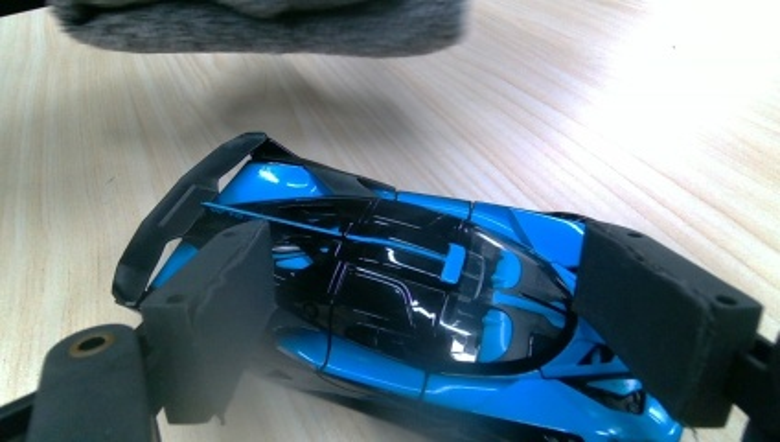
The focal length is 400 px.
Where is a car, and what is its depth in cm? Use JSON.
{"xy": [425, 321], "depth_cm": 9.3}
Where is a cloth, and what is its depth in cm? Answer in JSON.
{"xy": [166, 34], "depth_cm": 14.2}
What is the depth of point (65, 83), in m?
0.23
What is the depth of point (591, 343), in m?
0.09
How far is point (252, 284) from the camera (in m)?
0.07
